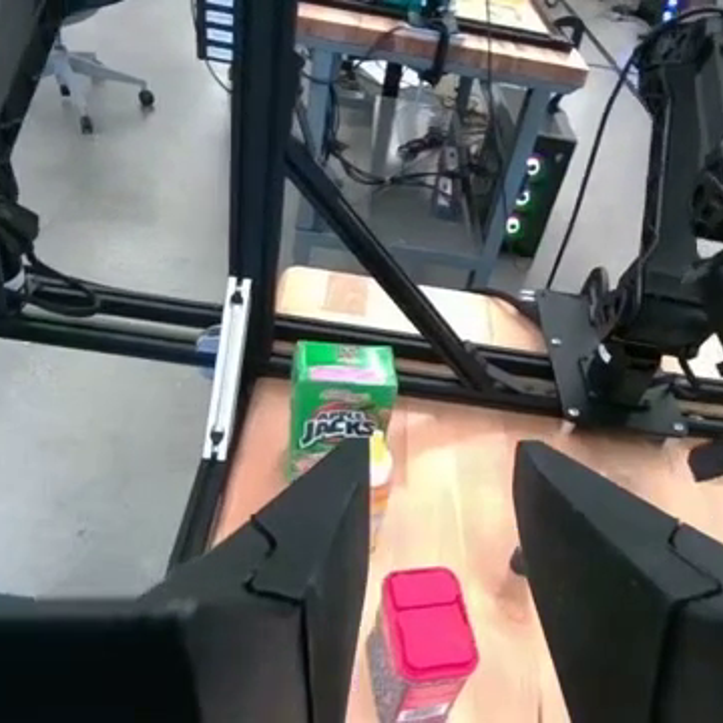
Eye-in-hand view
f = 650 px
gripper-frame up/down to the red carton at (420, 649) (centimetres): down 22.4
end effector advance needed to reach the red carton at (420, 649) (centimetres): 18.7
